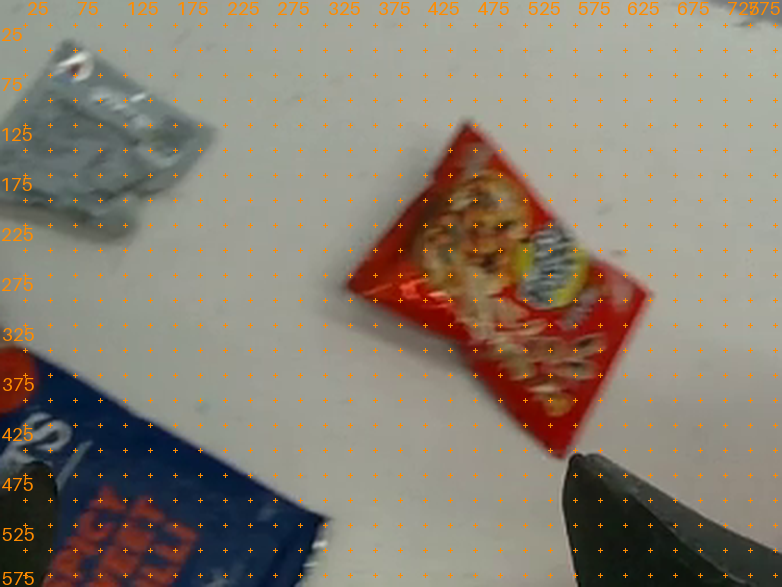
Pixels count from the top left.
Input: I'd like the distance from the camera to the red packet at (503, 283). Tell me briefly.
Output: Roughly 44.0 cm.
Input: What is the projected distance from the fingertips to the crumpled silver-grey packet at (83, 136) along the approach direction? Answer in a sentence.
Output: That'd be 28.3 cm.
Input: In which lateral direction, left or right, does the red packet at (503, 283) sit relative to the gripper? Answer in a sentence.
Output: For the red packet at (503, 283), it's right.
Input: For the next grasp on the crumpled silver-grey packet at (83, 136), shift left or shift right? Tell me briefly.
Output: Looks like left.
